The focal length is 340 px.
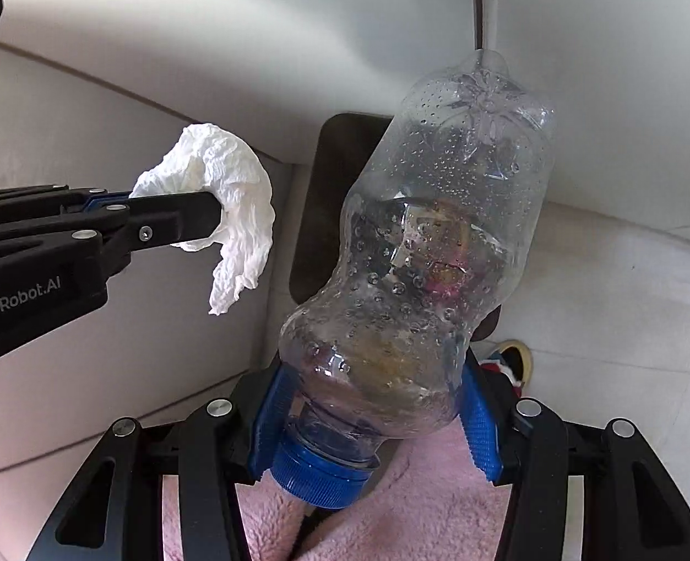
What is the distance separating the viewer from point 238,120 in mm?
382

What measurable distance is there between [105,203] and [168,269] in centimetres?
36.3

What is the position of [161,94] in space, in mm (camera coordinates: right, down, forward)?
(-210, -201, 295)

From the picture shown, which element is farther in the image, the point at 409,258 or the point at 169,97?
the point at 169,97

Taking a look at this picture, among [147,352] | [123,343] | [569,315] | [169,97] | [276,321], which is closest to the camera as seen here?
[169,97]

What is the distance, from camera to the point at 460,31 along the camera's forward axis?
0.441 ft

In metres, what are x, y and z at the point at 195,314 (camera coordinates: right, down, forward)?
(-0.245, 0.058, 0.513)

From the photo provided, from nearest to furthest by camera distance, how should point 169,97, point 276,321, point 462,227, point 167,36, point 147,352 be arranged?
point 462,227
point 167,36
point 169,97
point 147,352
point 276,321

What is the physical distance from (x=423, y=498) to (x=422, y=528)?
0.044 metres

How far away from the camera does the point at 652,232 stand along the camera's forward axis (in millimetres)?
453

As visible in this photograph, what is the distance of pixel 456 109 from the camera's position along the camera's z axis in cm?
9.0

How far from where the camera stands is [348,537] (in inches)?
9.72

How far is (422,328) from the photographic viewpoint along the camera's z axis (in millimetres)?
90

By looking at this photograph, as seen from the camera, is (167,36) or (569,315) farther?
(569,315)

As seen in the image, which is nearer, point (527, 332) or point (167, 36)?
point (167, 36)

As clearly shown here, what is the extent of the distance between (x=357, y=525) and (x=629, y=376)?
0.621m

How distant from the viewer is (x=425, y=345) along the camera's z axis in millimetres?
90

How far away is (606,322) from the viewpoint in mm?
513

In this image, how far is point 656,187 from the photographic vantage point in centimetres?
24.4

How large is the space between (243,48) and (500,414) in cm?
25.6

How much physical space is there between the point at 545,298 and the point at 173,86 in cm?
66.4

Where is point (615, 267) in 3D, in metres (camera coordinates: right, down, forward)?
(0.517, -0.017, 0.496)

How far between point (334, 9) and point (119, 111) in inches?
11.75
